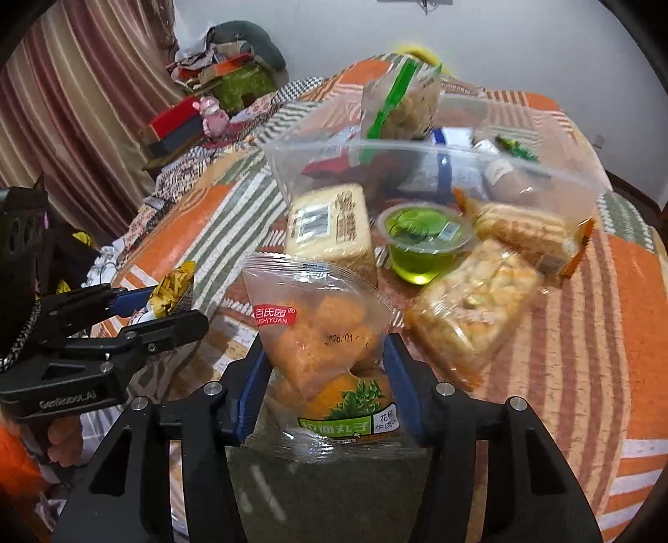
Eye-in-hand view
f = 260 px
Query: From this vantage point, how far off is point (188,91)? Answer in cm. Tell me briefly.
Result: Point (188,91) has a depth from the camera of 121.8 cm.
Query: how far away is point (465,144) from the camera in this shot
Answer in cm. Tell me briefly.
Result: From where the picture was taken, point (465,144) is about 16.7 cm away.
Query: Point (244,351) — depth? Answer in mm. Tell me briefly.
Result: The estimated depth of point (244,351) from the camera is 168 mm.
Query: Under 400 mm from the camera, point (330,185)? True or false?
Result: true
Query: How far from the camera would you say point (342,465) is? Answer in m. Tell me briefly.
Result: From the lens, point (342,465) is about 0.102 m away.
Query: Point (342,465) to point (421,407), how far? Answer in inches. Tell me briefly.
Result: Taking depth into account, point (342,465) and point (421,407) are 2.5 in apart.
